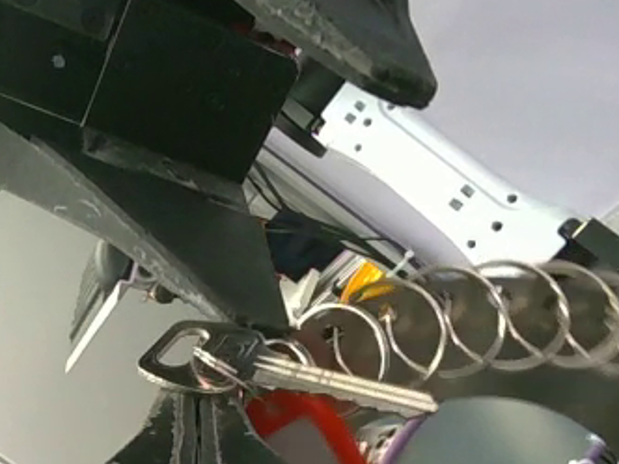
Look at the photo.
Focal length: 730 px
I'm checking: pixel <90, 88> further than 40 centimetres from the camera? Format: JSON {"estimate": false}
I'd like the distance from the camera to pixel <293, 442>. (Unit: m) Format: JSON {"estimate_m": 0.131}
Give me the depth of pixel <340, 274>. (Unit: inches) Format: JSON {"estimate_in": 54.5}
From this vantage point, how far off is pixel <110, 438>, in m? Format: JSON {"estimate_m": 2.219}
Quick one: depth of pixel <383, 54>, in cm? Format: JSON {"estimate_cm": 12.3}
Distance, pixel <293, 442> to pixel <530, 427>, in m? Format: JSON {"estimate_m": 0.528}
